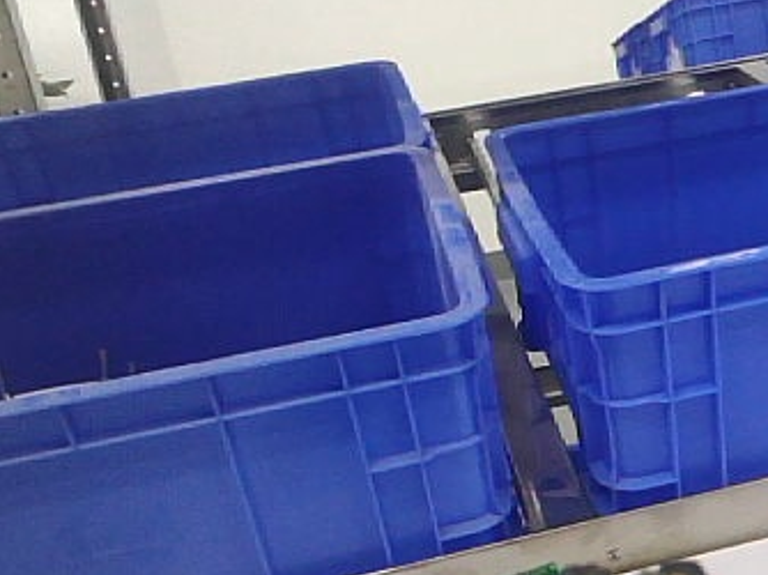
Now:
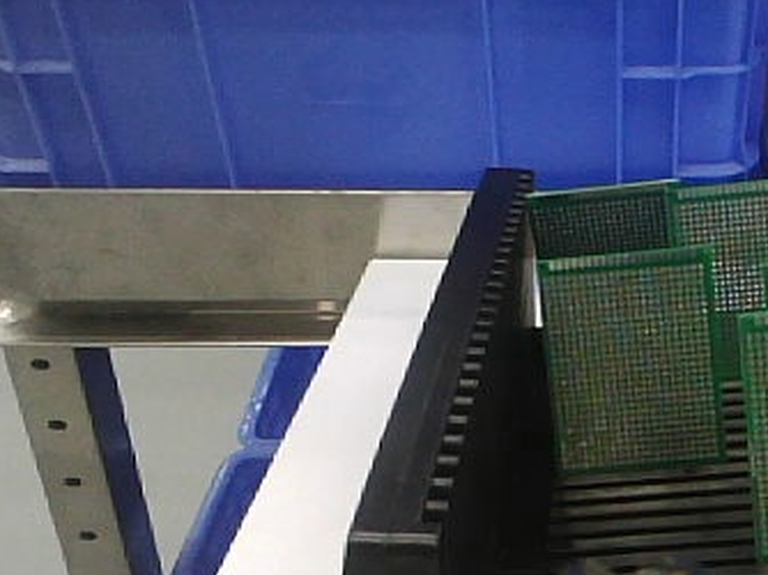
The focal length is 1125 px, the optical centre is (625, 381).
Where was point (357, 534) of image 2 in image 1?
out of view
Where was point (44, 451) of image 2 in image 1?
out of view
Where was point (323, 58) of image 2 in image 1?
[79, 522]
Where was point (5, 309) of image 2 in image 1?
out of view
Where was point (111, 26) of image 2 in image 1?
out of view
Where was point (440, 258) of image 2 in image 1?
out of view
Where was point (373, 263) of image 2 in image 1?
out of view
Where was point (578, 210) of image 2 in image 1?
out of view
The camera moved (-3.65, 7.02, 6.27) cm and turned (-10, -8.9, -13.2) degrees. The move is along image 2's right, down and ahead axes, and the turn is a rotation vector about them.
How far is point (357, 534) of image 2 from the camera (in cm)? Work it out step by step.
In image 1: out of view, so can't triangulate
Estimated depth ≈ 24.7 cm
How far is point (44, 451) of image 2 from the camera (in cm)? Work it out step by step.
In image 1: out of view, so can't triangulate
Estimated depth ≈ 81.7 cm
